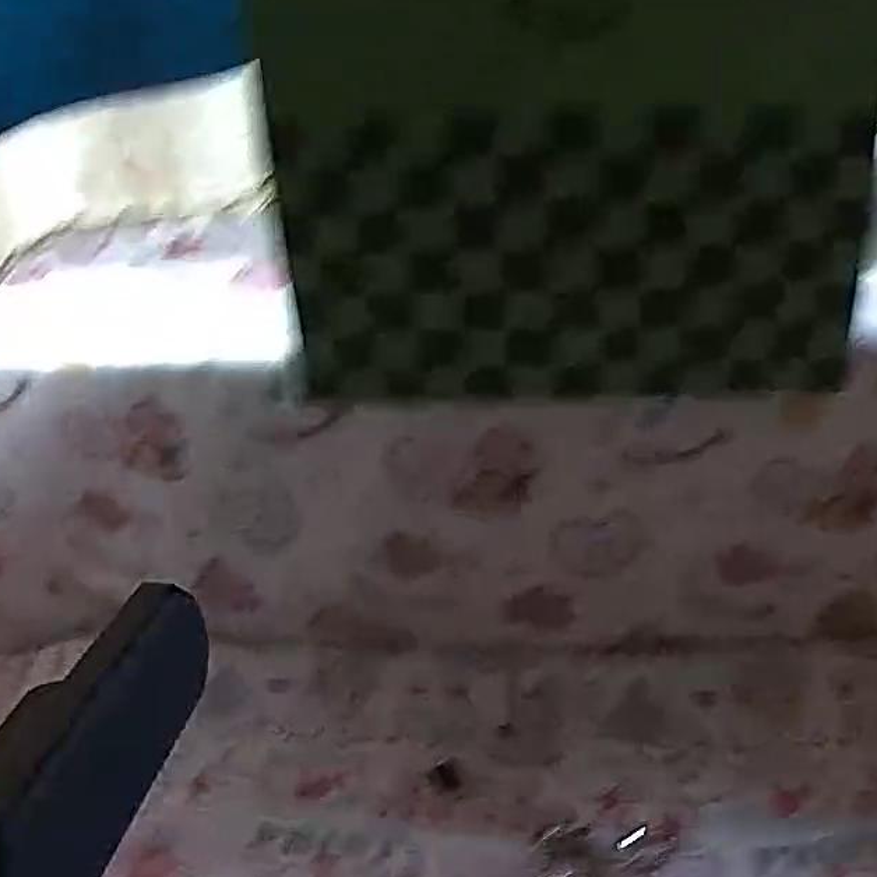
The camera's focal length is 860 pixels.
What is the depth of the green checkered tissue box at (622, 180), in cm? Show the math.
Actual size ≈ 16.7 cm
Edges: (276, 189), (870, 175)
Size in the image = √((870 - 276)² + (189 - 175)²) = 594 px
Distance = focal length · actual size / size in the image = 860 · 16.7 / 594 = 24.2 cm
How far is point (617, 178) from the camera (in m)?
0.228
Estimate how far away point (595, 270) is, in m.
0.242
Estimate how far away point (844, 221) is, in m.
0.235
